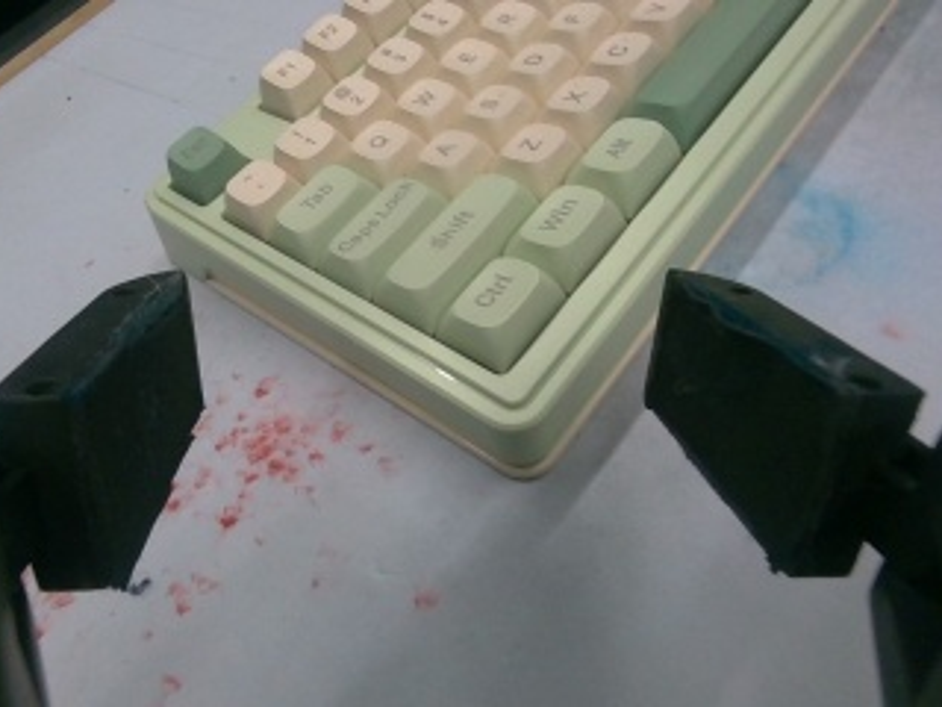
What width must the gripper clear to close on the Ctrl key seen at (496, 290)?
2.1 cm, roughly.
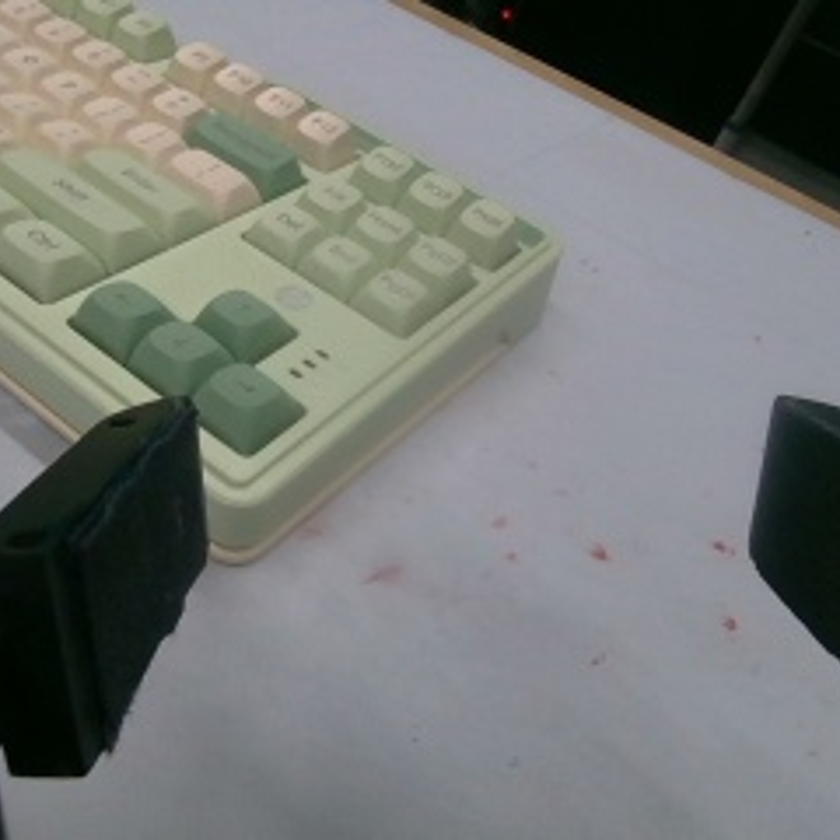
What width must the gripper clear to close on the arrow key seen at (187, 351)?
1.6 cm, roughly.
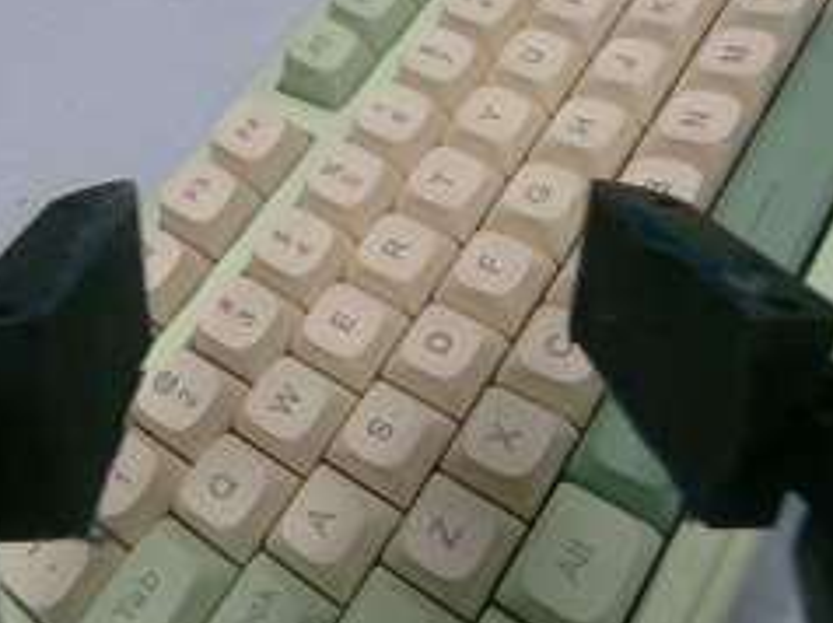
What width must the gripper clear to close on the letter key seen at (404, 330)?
1.6 cm, roughly.
